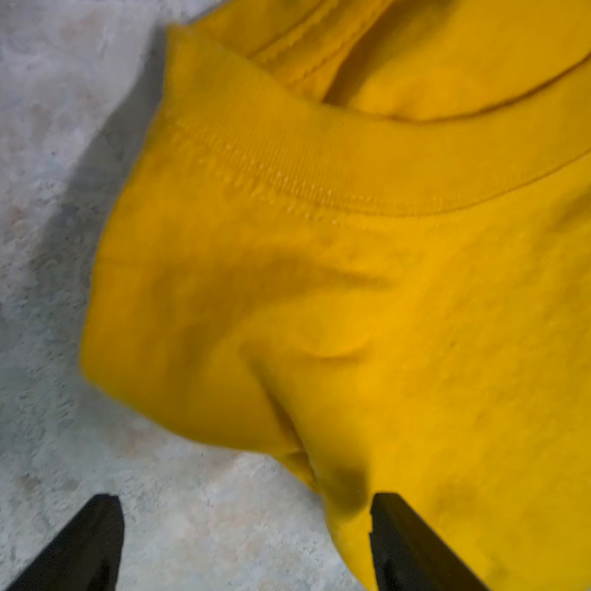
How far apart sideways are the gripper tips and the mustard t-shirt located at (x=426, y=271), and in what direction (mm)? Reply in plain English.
Roughly 53 mm right.
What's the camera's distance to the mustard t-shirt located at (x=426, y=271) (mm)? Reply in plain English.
Around 105 mm.
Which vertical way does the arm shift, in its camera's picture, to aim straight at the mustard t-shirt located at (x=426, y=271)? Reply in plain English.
Up, in its own frame.
